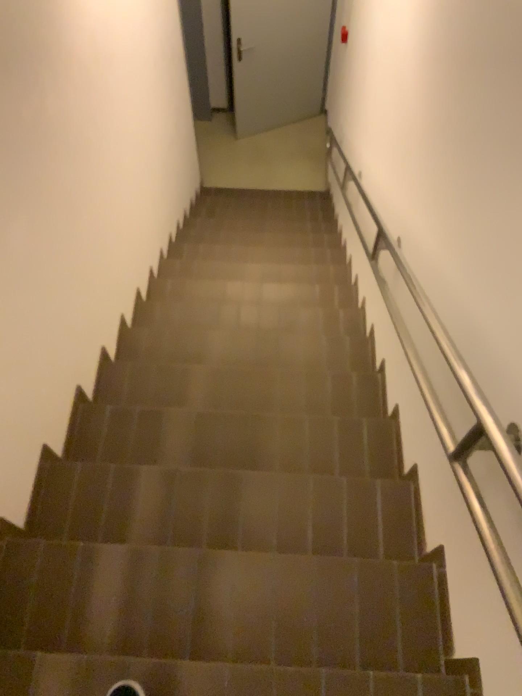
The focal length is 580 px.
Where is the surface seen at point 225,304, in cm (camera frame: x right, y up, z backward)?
(-19, 20, -317)

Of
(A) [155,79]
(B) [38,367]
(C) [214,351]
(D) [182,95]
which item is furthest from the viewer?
(D) [182,95]

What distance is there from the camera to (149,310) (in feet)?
10.1

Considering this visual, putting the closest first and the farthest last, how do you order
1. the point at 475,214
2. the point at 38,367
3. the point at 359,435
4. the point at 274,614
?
the point at 475,214, the point at 274,614, the point at 38,367, the point at 359,435

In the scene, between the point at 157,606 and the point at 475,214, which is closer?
the point at 475,214

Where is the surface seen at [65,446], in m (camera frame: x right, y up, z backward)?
(-0.67, -0.36, -2.02)

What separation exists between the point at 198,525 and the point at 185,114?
12.1ft

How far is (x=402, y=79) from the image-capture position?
223 cm

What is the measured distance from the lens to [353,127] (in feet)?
11.9

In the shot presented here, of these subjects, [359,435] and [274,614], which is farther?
[359,435]

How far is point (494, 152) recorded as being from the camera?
1.26 metres

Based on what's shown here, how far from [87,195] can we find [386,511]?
1551 millimetres

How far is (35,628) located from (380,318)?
1819 millimetres

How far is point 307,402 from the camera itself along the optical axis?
2363 mm

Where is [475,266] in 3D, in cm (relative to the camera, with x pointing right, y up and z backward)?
(50, 17, -136)

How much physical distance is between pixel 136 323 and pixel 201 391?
0.70m

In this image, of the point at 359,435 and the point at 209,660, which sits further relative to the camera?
the point at 359,435

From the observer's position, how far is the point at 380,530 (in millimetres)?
1778

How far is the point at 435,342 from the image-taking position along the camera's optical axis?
69.4 inches

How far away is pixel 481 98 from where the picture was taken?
134cm

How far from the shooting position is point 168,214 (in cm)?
399

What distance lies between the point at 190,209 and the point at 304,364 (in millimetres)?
2576

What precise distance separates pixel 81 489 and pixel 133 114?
1.91 meters
